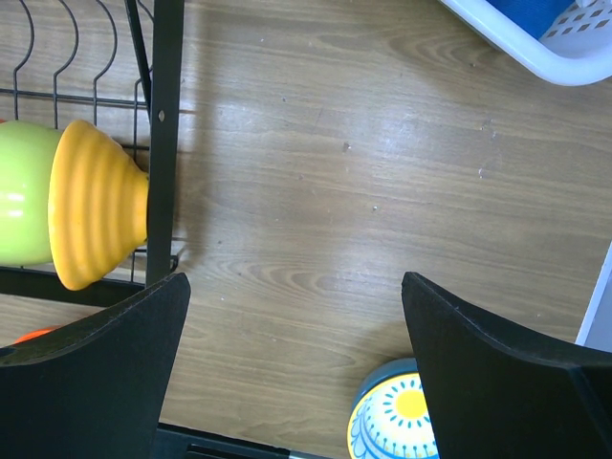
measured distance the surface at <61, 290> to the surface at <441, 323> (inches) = 13
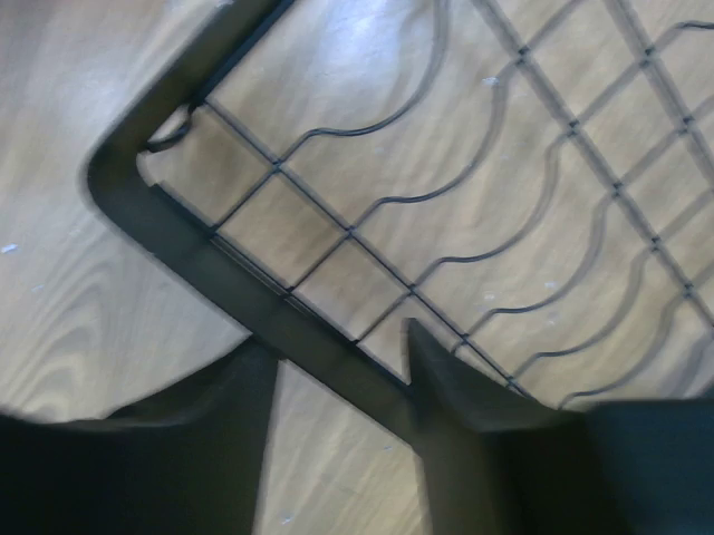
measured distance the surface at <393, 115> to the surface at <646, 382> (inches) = 9
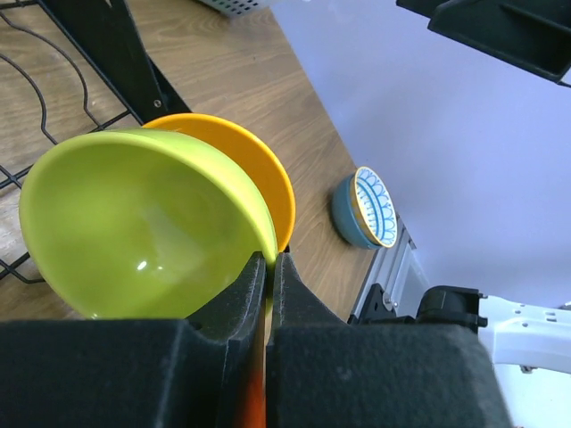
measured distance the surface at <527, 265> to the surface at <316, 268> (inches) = 18
